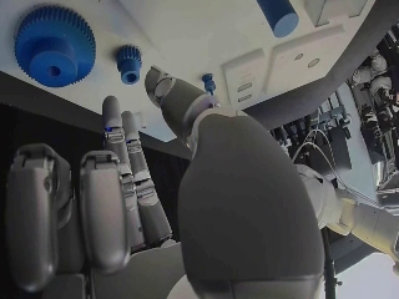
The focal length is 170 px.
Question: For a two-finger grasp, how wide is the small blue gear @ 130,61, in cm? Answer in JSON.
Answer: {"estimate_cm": 1.9}

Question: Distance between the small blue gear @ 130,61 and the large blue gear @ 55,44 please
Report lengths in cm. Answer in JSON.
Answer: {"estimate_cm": 5.7}

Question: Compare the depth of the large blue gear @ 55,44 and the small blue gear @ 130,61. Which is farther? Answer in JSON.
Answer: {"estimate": "small blue gear"}

